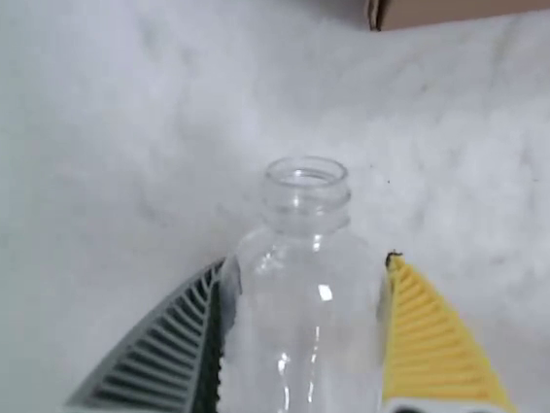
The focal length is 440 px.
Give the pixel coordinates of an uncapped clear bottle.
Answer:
(307, 291)

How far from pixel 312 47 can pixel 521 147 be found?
0.245 feet

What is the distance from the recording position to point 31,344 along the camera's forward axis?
0.576ft

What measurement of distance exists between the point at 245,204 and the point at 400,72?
0.068 metres

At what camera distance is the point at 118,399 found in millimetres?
87

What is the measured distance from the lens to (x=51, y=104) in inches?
6.48

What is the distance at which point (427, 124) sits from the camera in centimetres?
14.2

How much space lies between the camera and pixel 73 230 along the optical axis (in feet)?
0.548

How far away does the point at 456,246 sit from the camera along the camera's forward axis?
5.69 inches

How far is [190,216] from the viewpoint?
15.9cm

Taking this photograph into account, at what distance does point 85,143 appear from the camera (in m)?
0.164

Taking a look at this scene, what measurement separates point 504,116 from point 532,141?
12 mm

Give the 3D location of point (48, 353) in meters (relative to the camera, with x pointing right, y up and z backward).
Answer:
(-0.088, -0.057, -0.175)

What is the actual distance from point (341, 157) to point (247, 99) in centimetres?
3.8

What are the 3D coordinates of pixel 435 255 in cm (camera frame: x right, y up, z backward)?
(5.4, -1.6, -14.6)
